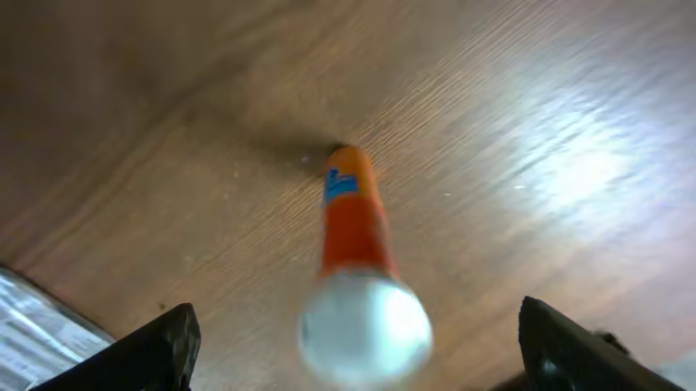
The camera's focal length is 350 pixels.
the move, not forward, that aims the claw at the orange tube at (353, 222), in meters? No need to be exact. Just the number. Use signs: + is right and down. (0.00, -0.01)
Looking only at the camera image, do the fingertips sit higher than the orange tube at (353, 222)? no
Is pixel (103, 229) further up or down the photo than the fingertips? up
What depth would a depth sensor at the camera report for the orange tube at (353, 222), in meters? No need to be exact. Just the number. 0.12
